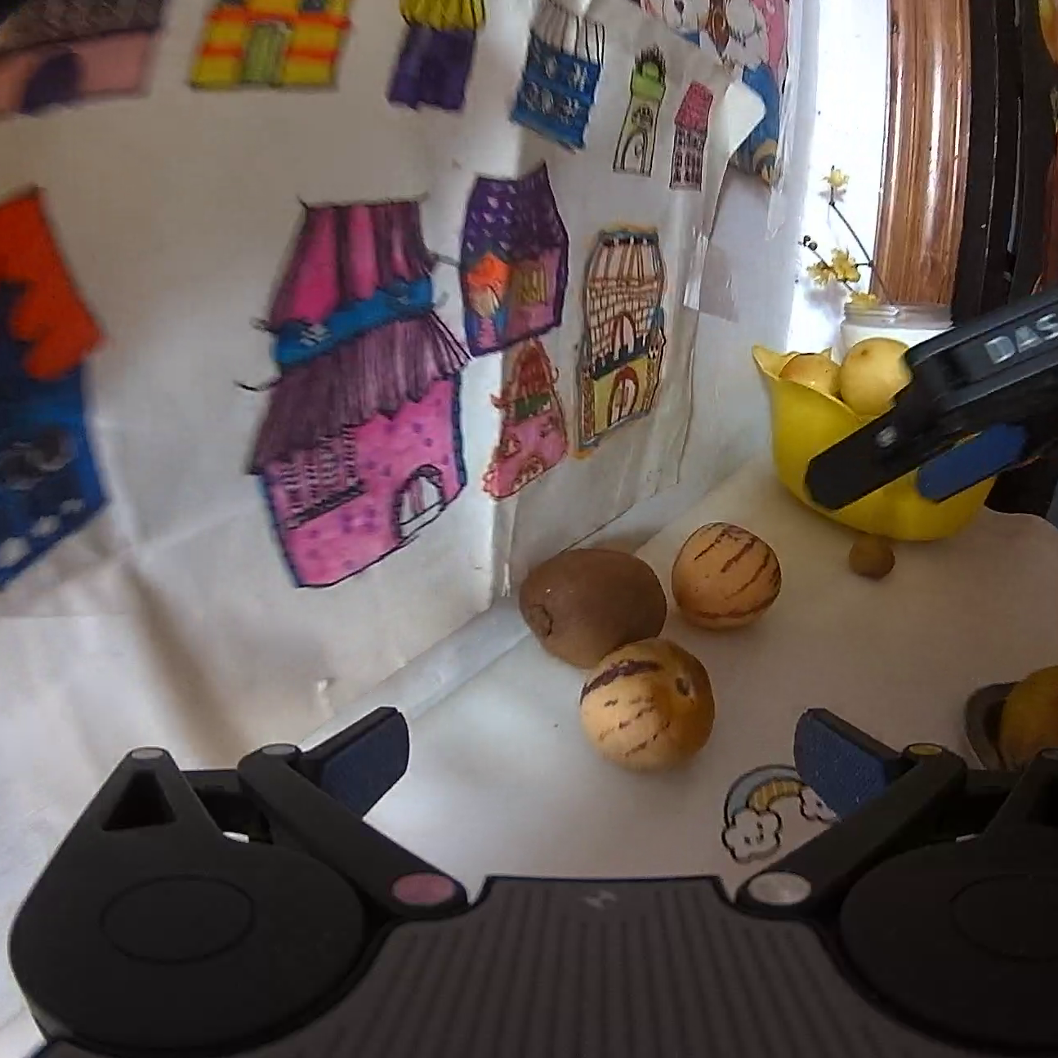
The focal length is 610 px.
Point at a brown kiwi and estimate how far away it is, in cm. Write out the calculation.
Position in the image: (584, 603)
Opposite edges: (532, 630), (654, 573)
Size in the image = √((654 - 532)² + (630 - 573)²) = 135 px
True size ≈ 5.9 cm
Depth = focal length · true size / size in the image = 610 · 5.9 / 135 = 26.7 cm
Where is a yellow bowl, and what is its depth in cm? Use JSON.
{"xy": [810, 421], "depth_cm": 36.4}
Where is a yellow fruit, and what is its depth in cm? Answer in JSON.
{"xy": [1055, 706], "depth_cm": 18.5}
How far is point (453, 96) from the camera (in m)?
0.133
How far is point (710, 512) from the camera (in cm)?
40.5
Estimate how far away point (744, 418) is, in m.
0.447
